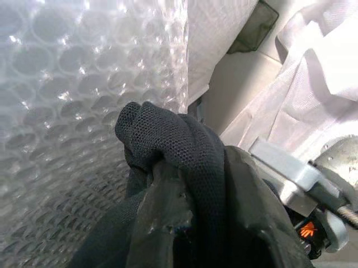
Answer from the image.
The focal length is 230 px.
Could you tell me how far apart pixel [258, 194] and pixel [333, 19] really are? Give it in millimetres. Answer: 423
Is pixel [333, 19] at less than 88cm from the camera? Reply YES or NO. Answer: YES
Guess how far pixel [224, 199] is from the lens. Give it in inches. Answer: 2.7
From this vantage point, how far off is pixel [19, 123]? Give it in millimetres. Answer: 75
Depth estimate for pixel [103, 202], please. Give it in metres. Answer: 0.166
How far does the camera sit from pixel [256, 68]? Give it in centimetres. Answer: 49.7
